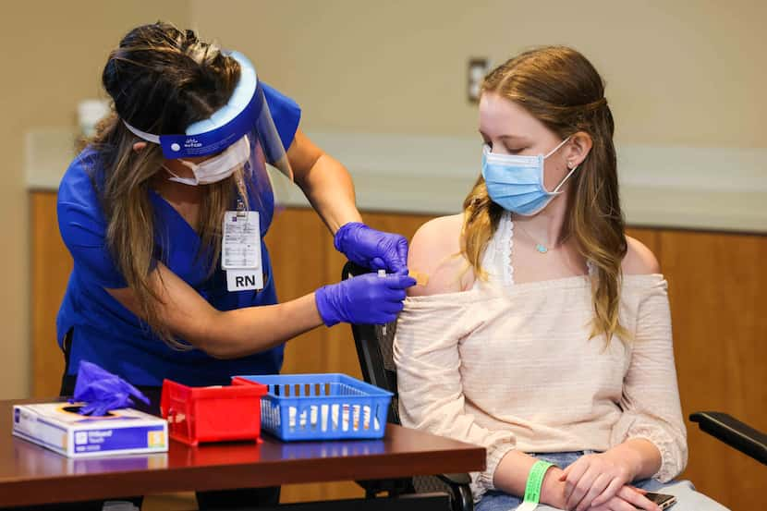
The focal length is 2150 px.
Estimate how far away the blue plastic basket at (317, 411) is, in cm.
272.7
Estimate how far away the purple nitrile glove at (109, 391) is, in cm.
277.4
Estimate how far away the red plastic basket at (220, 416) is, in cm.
270.1
